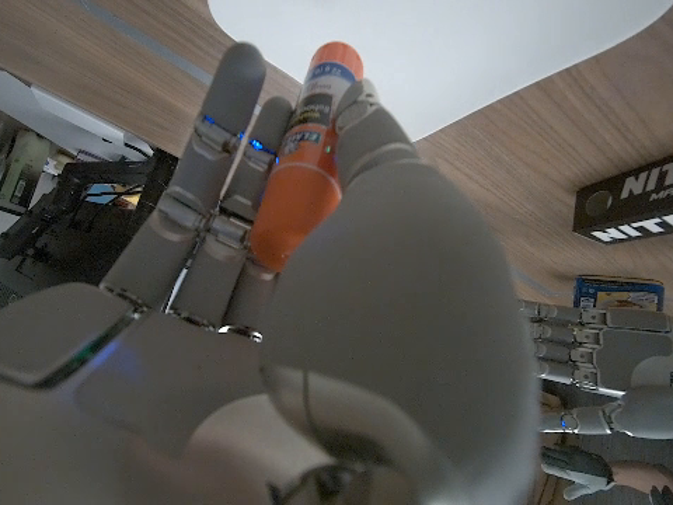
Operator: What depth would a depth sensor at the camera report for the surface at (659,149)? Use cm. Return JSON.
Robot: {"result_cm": 27.7}
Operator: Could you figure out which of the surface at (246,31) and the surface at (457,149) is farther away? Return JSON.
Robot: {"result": "surface at (457,149)"}
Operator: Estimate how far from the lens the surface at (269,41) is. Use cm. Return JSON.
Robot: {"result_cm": 23.5}
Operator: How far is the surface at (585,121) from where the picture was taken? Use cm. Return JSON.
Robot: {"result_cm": 26.8}
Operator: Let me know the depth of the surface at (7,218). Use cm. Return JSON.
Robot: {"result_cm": 117.1}
